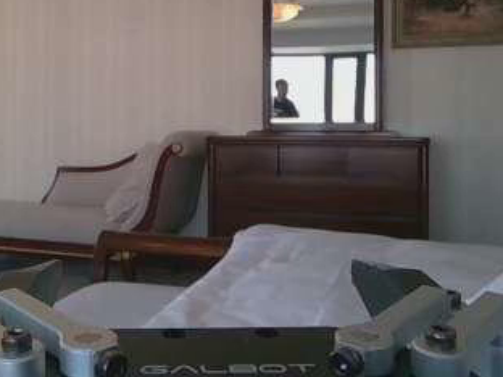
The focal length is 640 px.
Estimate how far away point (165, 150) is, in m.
3.314
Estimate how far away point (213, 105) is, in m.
3.983
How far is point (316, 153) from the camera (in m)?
3.312
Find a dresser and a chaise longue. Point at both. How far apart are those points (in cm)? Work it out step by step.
Dresser: pixel (349, 182), depth ~ 325.7 cm
Chaise longue: pixel (144, 192), depth ~ 340.2 cm
Difference in the image plane ~ 105.8 cm
Depth difference = 340.2 - 325.7 = 14.5 cm
Straight-line distance = sqrt(difference in the image plane**2 + depth difference**2) = sqrt(105.8**2 + 14.5**2) = 106.8 cm
